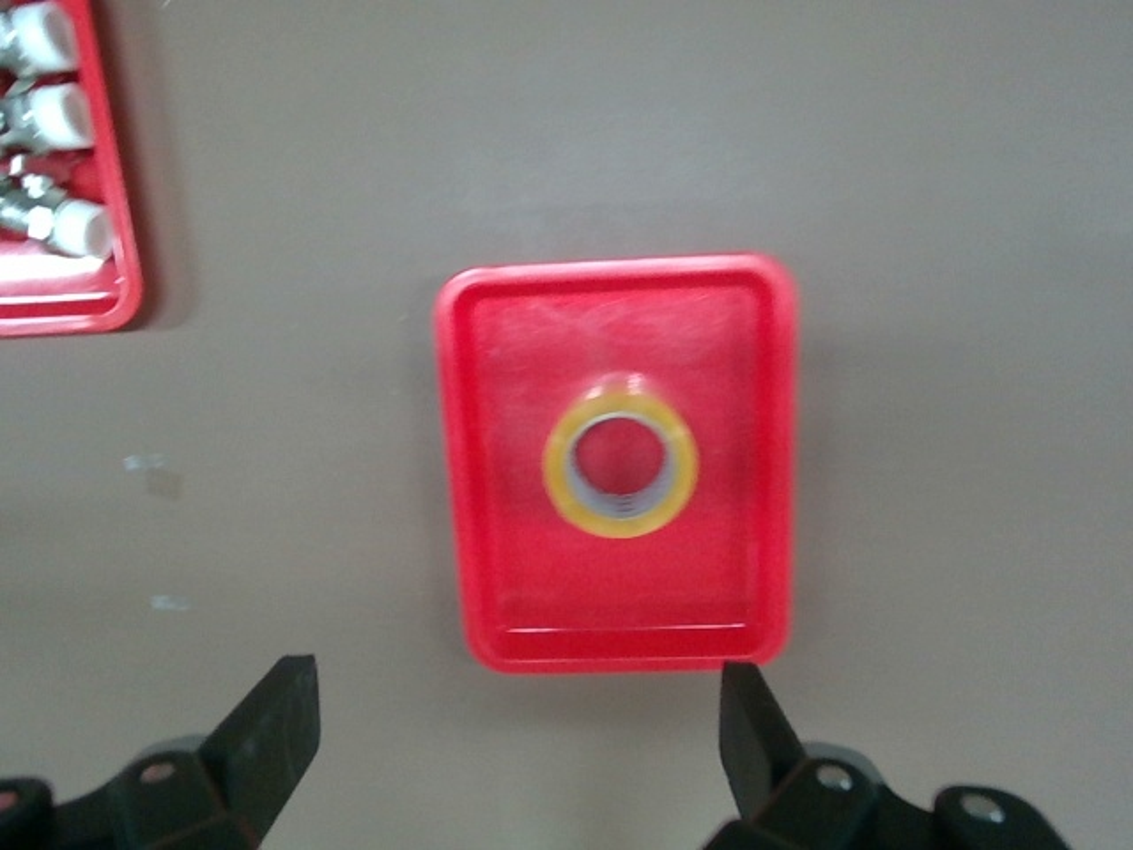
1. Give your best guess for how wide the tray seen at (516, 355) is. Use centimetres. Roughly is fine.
26
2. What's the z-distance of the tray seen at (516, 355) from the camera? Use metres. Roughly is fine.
0.54
